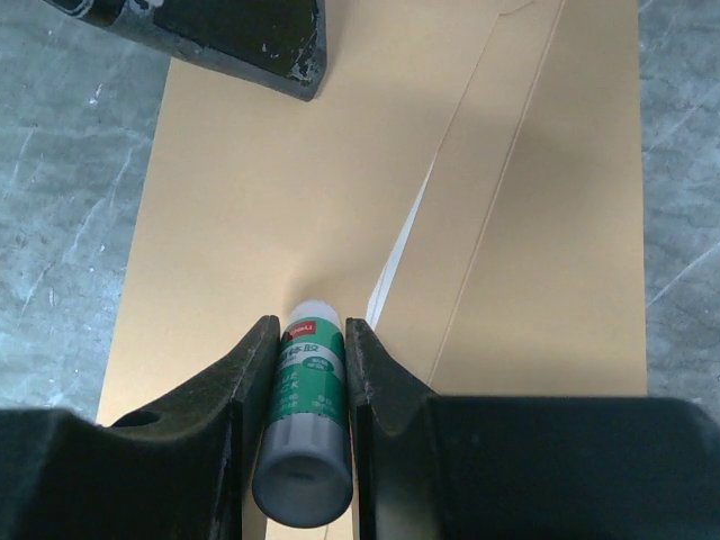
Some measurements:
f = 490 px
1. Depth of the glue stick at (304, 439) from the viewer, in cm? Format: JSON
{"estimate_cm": 9.4}
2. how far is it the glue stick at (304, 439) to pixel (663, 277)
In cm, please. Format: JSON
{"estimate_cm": 13.4}
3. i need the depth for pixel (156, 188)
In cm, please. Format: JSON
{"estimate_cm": 15.7}
